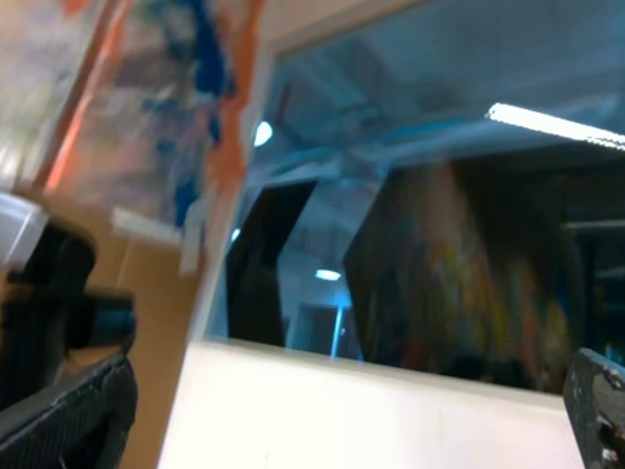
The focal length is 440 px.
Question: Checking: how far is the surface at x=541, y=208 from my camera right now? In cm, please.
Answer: 103.4

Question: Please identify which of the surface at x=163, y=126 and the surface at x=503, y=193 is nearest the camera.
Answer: surface at x=503, y=193

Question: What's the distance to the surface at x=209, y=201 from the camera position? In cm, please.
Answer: 144.1

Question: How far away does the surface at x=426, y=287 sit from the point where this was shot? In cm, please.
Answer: 116.1

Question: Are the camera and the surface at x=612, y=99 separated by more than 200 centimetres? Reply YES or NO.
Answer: NO

